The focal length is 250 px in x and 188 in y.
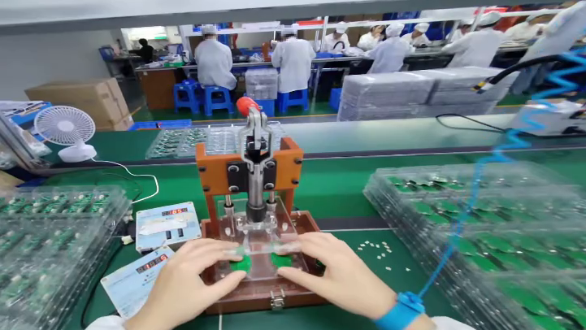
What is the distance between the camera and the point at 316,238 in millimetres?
354

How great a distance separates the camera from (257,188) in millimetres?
270

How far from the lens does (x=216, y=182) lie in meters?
0.29

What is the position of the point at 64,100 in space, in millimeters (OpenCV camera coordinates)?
(-1587, -610, 1488)

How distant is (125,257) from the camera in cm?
40.1

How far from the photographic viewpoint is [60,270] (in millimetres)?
302

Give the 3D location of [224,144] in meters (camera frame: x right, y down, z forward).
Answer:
(-0.253, -0.103, 0.913)

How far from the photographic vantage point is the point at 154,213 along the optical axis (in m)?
0.46

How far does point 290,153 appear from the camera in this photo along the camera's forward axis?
30.5 cm

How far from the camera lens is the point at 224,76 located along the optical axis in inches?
124.38

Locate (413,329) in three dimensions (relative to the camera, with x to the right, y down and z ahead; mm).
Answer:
(117, 220, 282)

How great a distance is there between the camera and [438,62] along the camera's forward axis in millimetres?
3567
